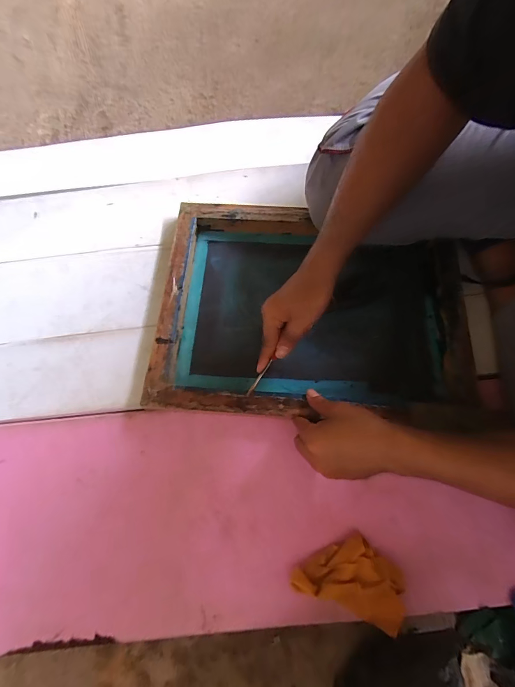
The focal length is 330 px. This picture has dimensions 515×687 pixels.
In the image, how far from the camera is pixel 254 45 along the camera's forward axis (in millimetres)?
758

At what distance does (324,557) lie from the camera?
0.406 m

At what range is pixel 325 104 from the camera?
699 millimetres

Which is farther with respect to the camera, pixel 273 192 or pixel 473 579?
pixel 273 192

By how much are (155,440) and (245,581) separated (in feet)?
0.705

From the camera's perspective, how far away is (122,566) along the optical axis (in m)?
0.414

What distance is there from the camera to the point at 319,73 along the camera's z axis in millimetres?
727

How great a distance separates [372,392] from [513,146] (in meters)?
0.336

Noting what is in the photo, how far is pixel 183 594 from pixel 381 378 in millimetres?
389

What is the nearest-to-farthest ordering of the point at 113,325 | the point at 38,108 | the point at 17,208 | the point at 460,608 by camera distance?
1. the point at 460,608
2. the point at 113,325
3. the point at 17,208
4. the point at 38,108

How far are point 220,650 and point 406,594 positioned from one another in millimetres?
233

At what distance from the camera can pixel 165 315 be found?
499mm

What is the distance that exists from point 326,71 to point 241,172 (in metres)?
0.351

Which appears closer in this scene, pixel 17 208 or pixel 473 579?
pixel 473 579

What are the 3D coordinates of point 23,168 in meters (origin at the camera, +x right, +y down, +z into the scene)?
(-0.454, -0.338, 0.641)

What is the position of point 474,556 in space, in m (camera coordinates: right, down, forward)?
(0.266, 0.261, 0.402)

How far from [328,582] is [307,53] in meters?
0.997

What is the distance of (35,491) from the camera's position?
1.463 feet

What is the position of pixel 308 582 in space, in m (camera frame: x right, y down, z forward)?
(0.060, 0.282, 0.385)

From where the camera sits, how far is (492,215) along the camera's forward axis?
447 mm

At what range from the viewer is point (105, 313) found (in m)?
0.540

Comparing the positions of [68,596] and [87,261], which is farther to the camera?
[87,261]

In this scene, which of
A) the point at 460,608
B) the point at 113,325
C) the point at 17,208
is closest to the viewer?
the point at 460,608
